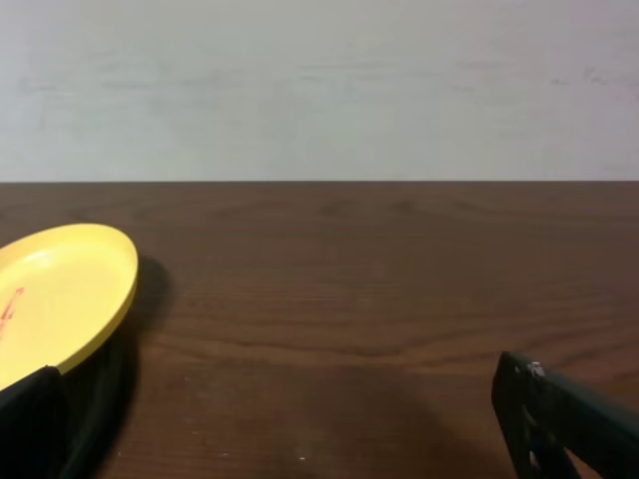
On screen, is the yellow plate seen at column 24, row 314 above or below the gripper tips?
Above
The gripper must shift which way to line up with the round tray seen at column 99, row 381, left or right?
left
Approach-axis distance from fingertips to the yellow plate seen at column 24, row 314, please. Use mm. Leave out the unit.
229
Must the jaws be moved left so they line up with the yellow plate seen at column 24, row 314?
Yep
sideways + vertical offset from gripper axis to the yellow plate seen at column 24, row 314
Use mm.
left by 207, down by 138
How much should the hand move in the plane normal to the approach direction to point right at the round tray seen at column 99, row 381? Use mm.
left by 120, down by 148
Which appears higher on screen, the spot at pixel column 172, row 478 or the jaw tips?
The jaw tips
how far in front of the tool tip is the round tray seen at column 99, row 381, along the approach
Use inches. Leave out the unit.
6.4
